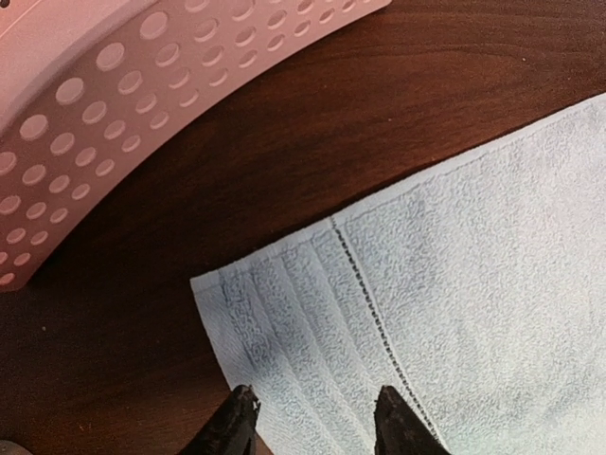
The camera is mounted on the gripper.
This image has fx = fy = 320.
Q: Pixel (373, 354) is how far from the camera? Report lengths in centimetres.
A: 13.5 cm or so.
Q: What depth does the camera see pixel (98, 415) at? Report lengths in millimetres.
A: Approximately 120 mm.
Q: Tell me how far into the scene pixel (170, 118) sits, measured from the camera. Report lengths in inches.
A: About 4.6 in.
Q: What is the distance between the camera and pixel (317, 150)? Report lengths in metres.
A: 0.142 m.
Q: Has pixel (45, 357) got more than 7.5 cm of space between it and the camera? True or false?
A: True.
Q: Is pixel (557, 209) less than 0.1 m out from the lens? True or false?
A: False.
